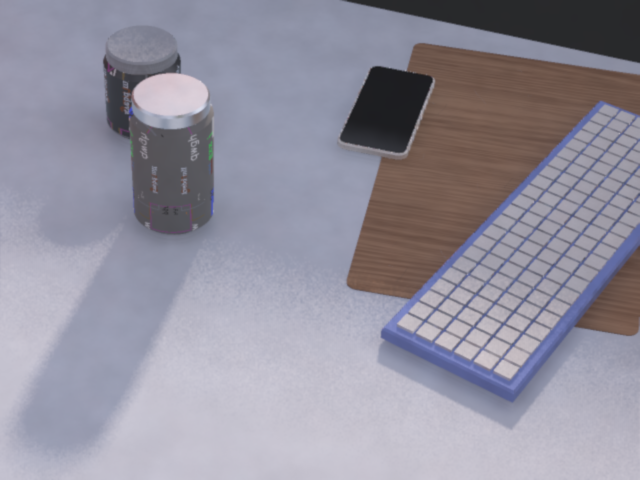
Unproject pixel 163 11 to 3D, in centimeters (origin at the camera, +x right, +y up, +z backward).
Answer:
(-17.9, 26.1, -166.2)

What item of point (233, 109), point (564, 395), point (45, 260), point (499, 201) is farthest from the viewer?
point (233, 109)

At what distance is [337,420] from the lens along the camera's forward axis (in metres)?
1.192

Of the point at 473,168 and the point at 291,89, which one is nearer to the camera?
the point at 473,168

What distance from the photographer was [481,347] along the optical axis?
1240 millimetres

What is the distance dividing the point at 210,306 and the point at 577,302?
0.325 metres

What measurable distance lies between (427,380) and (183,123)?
12.17 inches

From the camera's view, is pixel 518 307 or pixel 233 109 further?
pixel 233 109

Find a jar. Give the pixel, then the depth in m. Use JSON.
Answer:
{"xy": [172, 153], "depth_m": 1.294}

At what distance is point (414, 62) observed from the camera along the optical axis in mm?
1602

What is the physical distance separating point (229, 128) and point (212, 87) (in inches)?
2.99

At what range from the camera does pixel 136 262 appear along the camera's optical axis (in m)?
1.330

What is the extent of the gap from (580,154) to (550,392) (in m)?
0.324

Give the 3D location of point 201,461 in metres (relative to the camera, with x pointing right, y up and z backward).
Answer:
(-0.094, -0.175, -1.152)

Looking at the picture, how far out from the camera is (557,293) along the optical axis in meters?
1.300

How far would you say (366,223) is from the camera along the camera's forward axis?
4.545ft

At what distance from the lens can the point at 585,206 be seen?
1.393 meters

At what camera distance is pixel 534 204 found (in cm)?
139.6
